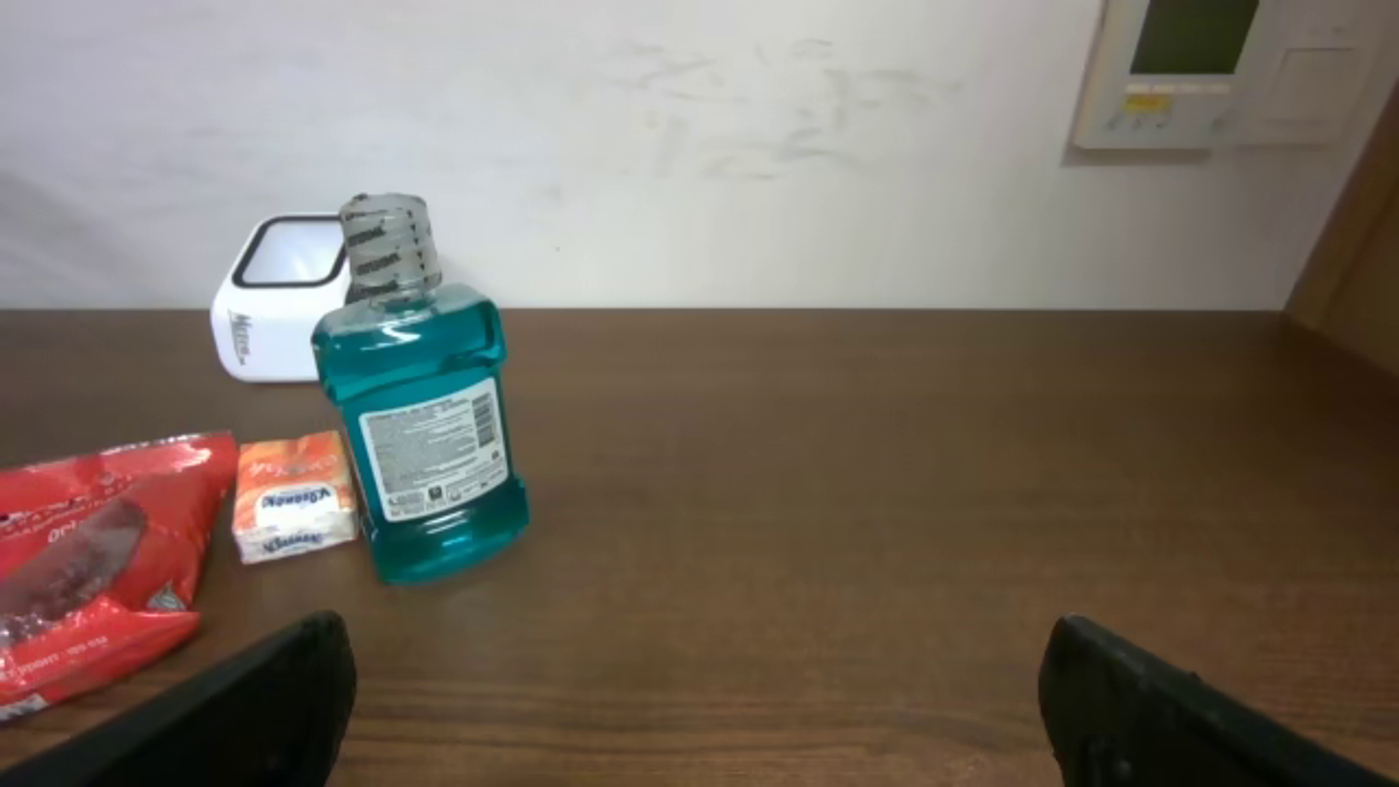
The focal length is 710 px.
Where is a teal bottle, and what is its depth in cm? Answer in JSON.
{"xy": [409, 346], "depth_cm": 27.7}
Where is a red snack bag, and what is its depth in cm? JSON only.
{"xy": [110, 512], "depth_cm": 30.4}
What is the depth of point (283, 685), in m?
0.079
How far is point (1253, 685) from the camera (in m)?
0.295
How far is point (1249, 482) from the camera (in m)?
0.422
